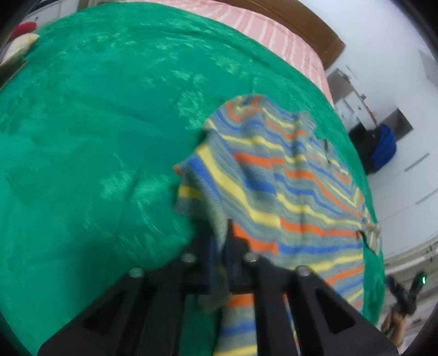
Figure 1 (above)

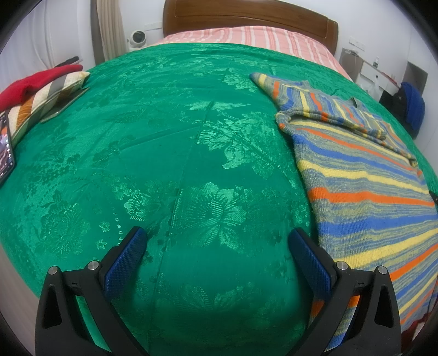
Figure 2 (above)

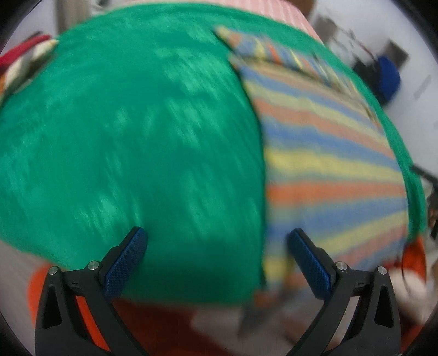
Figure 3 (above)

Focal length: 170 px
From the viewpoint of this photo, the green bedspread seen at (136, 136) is 0.105 m away.
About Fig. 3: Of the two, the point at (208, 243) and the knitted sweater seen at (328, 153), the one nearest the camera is the point at (208, 243).
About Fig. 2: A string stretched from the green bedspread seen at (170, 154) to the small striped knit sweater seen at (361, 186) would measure 0.170 m.
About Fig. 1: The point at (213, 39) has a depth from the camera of 0.338 m.
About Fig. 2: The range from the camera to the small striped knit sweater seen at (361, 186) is 0.111 m.
